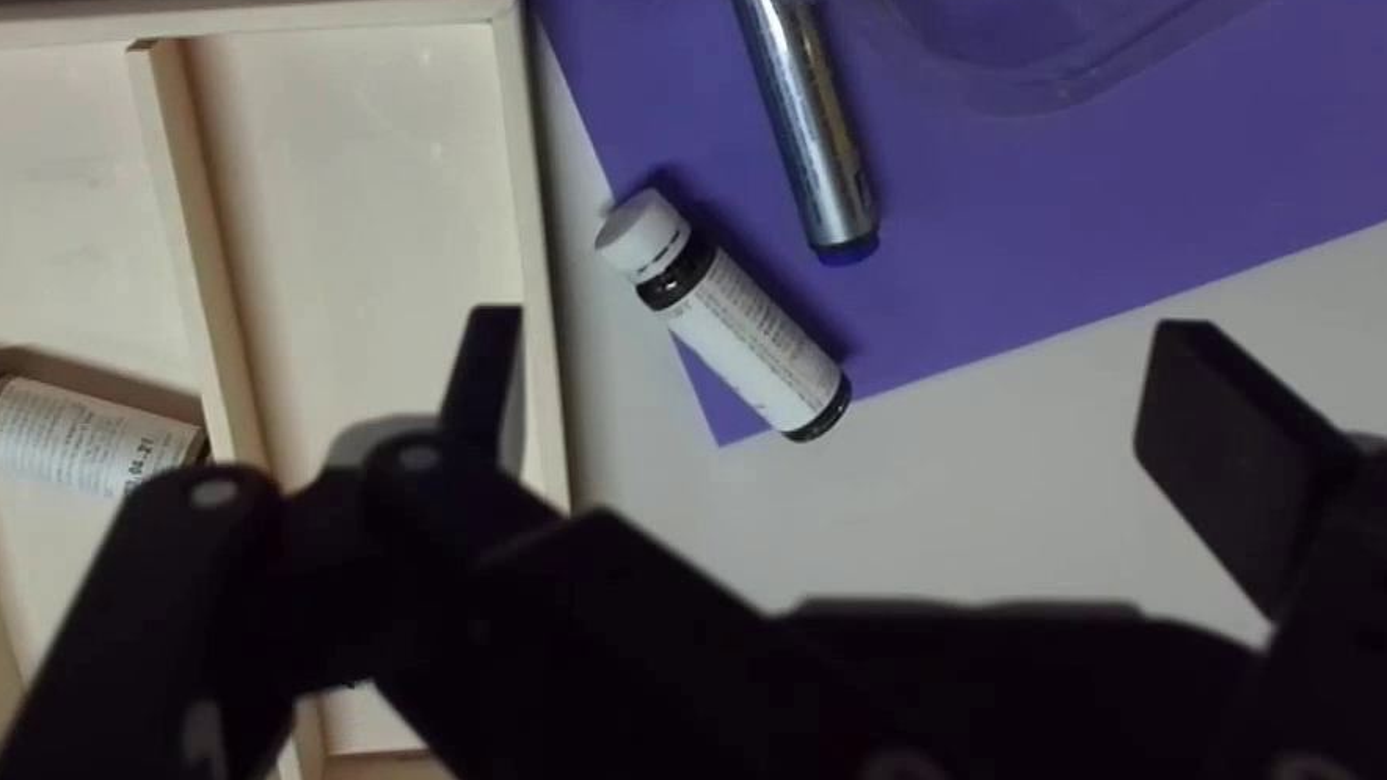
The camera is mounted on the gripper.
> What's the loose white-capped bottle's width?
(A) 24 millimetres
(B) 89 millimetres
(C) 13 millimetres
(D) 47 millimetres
A
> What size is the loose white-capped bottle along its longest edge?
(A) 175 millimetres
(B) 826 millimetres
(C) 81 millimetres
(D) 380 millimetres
C
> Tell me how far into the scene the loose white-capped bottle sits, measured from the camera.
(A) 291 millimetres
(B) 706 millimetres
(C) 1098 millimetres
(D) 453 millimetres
A
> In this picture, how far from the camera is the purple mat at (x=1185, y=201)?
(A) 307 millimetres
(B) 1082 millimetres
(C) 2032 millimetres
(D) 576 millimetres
A
